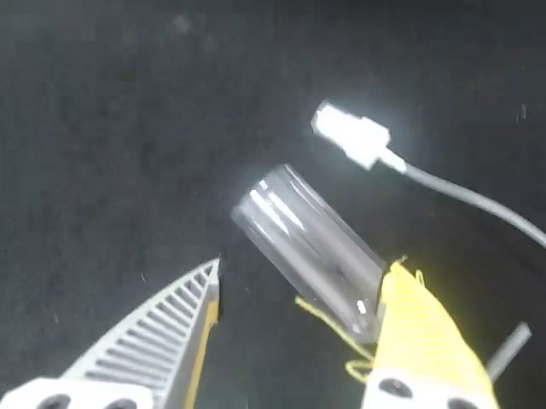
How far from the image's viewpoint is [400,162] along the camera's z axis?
9.20 inches

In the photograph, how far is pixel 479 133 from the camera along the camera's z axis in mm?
238

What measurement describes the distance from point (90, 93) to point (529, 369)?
0.981 ft

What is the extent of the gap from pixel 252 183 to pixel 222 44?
0.097m

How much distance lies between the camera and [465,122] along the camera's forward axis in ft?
0.787

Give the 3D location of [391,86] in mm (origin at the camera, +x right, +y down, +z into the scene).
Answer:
(81, -71, 246)

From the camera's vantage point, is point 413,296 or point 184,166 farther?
point 184,166

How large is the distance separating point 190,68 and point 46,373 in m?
0.196

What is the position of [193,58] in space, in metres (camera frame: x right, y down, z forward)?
(-0.045, -0.091, 0.252)

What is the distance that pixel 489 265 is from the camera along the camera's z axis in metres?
0.220

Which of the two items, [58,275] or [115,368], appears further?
[58,275]

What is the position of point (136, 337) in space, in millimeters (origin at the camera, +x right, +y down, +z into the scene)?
(-29, 32, 91)

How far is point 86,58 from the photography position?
0.250 meters

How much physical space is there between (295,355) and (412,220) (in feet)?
0.333

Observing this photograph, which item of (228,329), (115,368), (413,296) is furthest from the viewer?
(228,329)

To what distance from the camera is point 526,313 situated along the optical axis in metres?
0.215

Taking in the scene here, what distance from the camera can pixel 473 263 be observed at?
0.723 feet

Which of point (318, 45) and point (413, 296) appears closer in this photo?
point (413, 296)

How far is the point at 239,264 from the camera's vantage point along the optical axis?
0.723 feet

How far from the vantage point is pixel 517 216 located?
226 mm

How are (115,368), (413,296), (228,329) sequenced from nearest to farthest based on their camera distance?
(115,368) < (413,296) < (228,329)

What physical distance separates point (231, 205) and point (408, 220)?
10.3cm

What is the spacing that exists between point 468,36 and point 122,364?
27.7 cm
